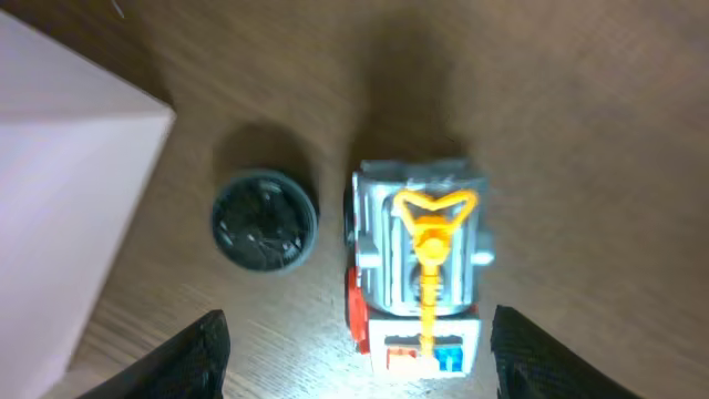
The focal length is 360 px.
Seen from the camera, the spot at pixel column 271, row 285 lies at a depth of 0.205 m.
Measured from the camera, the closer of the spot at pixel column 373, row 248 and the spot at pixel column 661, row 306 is the spot at pixel column 373, row 248.
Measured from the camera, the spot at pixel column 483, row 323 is 0.208 m away.
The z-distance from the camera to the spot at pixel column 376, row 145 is 0.184 m.
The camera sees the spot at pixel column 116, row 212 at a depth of 0.178 m.
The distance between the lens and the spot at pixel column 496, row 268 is 0.200 m.
